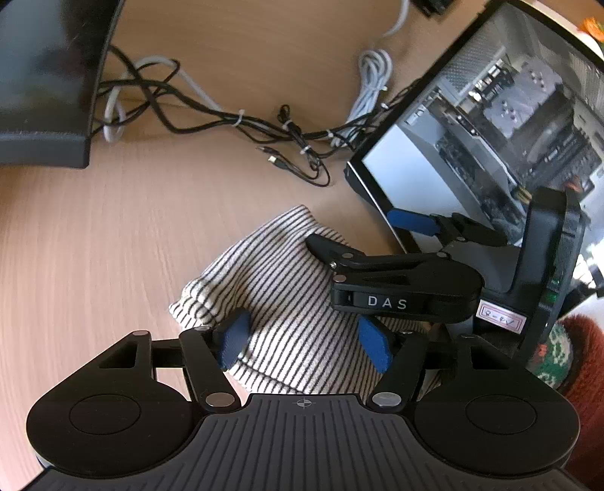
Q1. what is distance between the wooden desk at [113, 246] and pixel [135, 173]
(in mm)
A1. 80

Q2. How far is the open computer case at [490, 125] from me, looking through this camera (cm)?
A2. 27.7

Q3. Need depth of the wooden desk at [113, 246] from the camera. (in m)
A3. 0.173

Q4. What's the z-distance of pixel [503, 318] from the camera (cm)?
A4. 12.5

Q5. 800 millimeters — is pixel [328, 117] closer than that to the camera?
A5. Yes

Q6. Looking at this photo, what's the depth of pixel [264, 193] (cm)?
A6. 30.2

